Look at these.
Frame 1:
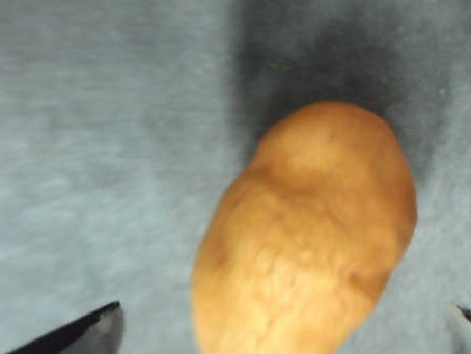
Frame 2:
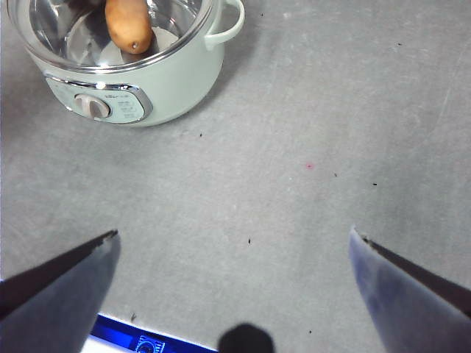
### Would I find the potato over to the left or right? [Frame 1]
right

